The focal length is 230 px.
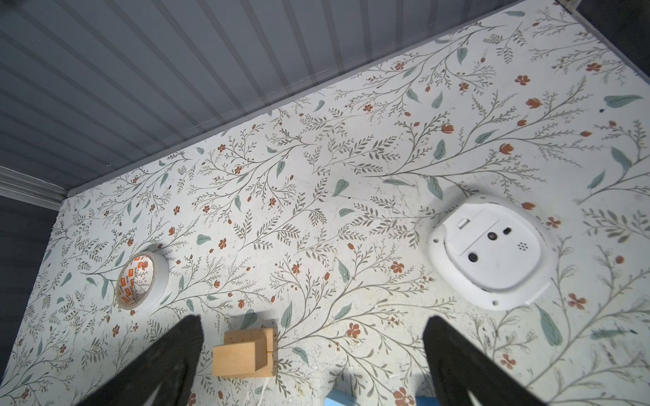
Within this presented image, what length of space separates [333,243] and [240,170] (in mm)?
229

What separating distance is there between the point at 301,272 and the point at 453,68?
0.382 meters

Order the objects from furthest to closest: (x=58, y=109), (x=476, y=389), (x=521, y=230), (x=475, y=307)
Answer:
(x=58, y=109), (x=475, y=307), (x=521, y=230), (x=476, y=389)

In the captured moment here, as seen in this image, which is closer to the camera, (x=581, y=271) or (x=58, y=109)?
(x=581, y=271)

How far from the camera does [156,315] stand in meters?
0.379

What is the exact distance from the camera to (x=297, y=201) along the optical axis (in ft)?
1.214

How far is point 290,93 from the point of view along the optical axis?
48.9cm

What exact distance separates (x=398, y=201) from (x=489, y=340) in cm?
16.9

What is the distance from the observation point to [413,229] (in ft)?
0.976

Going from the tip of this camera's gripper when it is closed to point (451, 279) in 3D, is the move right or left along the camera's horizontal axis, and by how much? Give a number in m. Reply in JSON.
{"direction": "right", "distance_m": 0.142}

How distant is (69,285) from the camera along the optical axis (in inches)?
18.68

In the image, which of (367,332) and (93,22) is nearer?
(367,332)

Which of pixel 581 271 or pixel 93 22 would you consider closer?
pixel 581 271

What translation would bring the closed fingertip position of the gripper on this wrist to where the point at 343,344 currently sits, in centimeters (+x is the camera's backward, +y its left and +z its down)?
(-18.3, -3.8, 11.7)

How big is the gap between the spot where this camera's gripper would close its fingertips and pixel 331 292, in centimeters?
22.1

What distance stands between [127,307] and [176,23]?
432 millimetres

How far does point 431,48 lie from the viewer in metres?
0.391

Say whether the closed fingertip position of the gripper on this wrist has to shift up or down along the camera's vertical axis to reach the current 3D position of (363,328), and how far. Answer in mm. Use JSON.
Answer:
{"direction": "down", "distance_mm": 98}

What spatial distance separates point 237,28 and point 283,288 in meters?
0.388

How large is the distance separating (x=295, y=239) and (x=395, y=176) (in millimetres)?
172

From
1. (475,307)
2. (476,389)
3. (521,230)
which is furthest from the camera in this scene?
(475,307)

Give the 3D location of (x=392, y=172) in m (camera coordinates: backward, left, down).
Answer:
(-0.336, -0.117, -0.036)

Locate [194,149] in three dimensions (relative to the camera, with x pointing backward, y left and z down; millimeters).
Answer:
(-503, 264, -101)

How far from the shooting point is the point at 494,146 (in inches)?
11.90

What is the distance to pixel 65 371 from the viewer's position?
39.9 centimetres

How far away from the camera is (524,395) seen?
0.058m

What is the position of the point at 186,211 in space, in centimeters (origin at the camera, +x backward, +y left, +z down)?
(-44.3, 24.6, 2.4)
